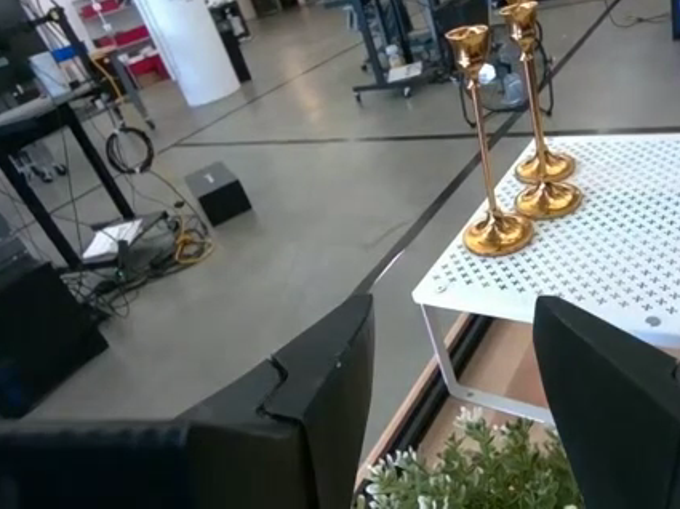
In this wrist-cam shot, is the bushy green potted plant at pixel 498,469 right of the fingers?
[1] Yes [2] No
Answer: 1
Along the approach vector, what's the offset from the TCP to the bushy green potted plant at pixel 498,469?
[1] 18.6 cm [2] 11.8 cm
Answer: 2
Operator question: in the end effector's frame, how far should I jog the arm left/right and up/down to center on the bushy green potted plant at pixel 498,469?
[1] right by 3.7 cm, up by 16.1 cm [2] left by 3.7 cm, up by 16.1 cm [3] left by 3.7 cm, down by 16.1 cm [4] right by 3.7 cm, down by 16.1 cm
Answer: 4
